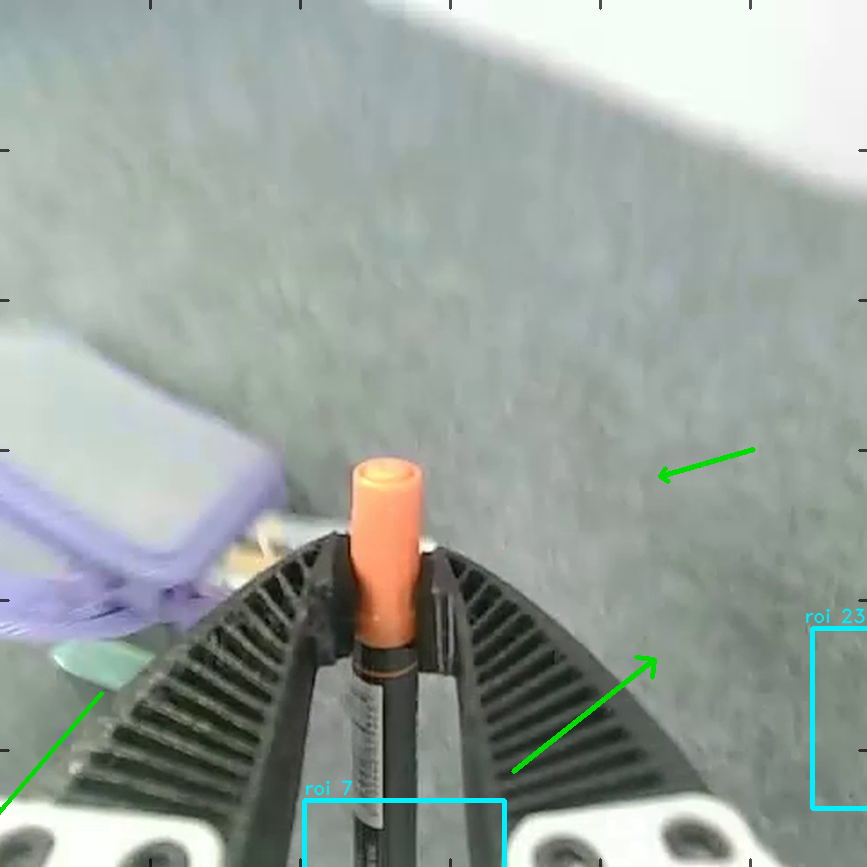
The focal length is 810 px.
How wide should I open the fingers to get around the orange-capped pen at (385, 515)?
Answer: 1.1 cm.
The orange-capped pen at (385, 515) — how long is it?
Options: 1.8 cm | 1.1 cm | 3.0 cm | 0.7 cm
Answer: 3.0 cm
